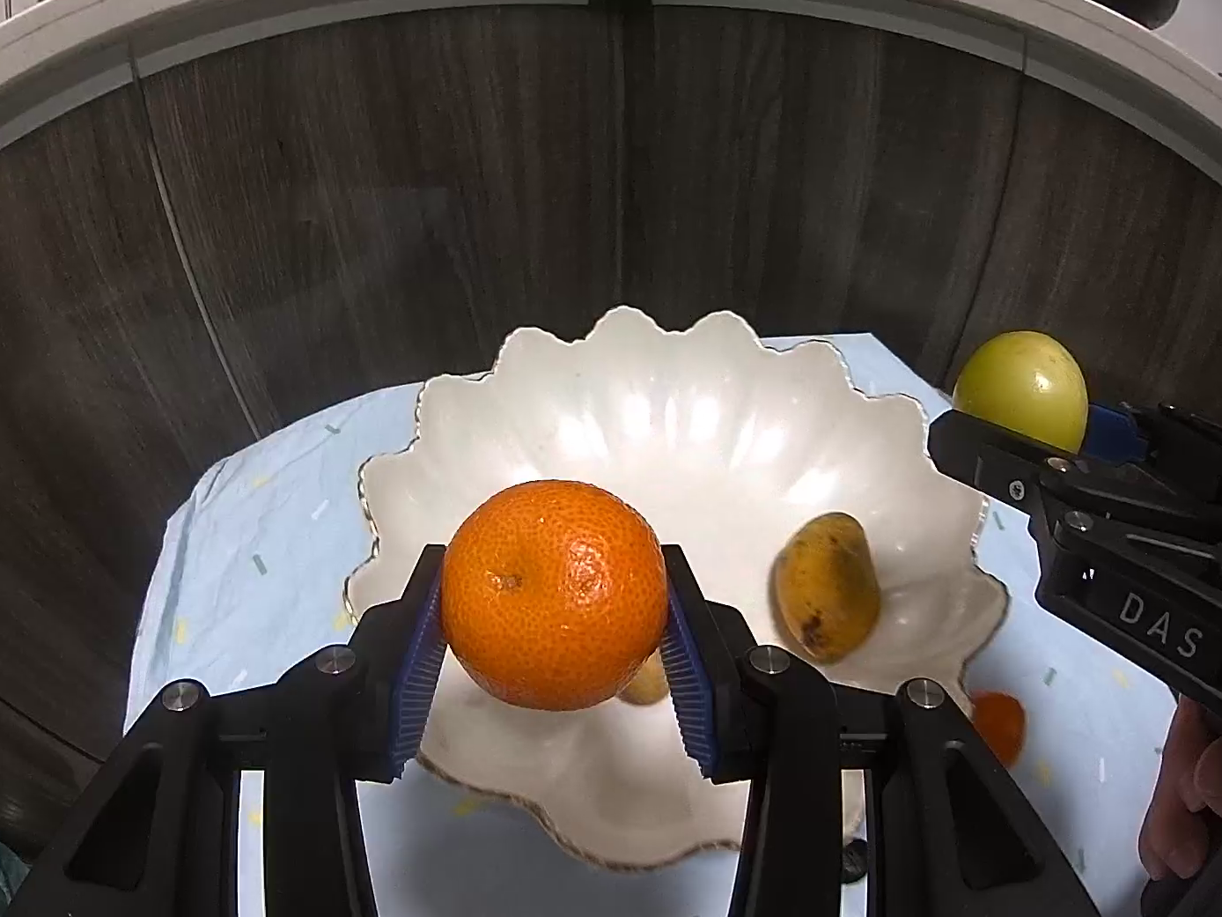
Ignore everything else; how wide is the large round orange mandarin? Answer: 1.6 inches
Let me check the distance from the large round orange mandarin at pixel (555, 606) to the brown-spotted yellow oval fruit at pixel (823, 574). Answer: 6.6 inches
